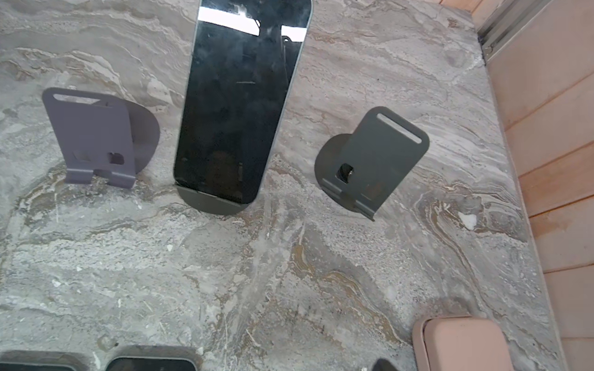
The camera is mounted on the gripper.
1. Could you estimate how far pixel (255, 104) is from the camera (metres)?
0.222
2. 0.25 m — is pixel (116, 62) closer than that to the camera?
no
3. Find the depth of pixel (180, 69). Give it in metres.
0.341
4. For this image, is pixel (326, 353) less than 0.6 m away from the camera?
yes
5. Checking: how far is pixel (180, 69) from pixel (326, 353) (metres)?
0.311
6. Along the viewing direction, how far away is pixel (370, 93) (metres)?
0.403
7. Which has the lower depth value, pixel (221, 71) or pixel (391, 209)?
pixel (221, 71)
